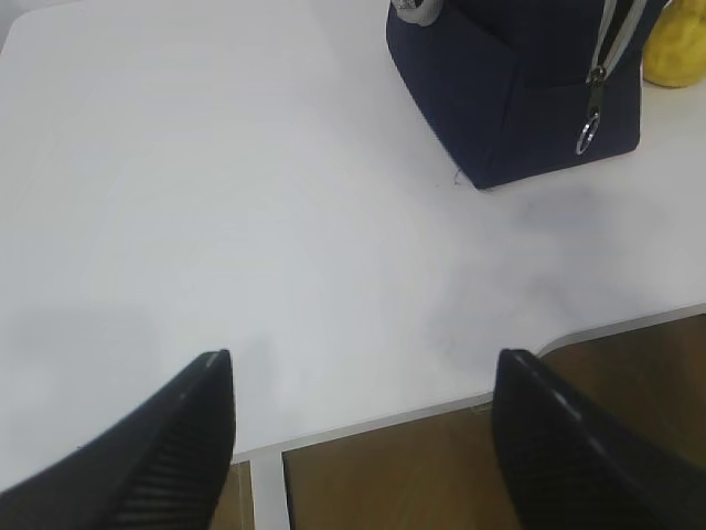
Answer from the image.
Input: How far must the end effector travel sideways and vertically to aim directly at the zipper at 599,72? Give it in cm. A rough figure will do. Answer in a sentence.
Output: You'd go 15 cm right and 5 cm up.
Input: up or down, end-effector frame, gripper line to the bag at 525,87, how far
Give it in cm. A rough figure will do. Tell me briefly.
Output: Around 4 cm up, I think.
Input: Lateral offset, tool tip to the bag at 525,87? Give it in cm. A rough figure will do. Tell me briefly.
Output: About 11 cm right.
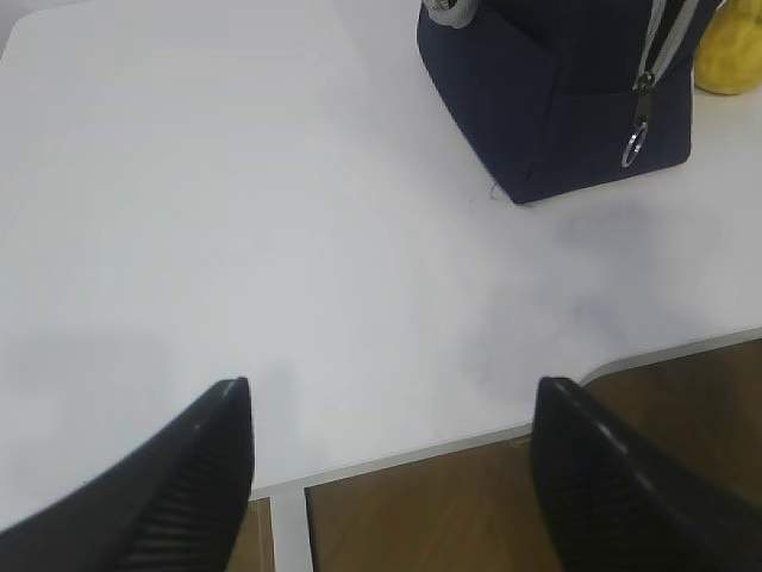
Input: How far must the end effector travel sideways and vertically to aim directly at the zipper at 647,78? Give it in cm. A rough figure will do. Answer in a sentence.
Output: You'd go 15 cm right and 5 cm up.
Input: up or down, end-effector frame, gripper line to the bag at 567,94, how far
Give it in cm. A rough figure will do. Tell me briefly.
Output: Around 4 cm up, I think.
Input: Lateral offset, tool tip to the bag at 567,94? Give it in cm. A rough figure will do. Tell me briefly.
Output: About 10 cm right.
